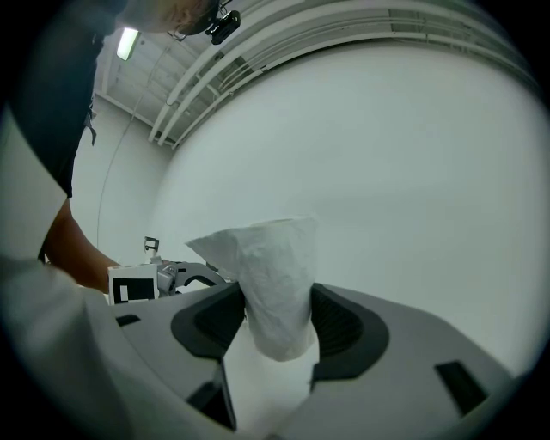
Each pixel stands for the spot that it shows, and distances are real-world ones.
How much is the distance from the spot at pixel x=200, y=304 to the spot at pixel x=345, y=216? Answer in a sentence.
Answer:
The estimated distance from the spot at pixel x=345, y=216 to the spot at pixel x=200, y=304 is 26.2 cm.
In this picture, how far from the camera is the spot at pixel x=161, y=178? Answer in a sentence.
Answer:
Measured from the camera, the spot at pixel x=161, y=178 is 162.9 cm away.
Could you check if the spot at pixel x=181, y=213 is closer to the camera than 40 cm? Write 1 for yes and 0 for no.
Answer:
0
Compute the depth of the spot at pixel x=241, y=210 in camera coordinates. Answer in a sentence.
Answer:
From where the picture was taken, the spot at pixel x=241, y=210 is about 39.2 cm away.
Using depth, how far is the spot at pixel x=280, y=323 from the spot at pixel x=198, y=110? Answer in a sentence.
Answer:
Measured point to point, the spot at pixel x=280, y=323 and the spot at pixel x=198, y=110 are 240.6 cm apart.
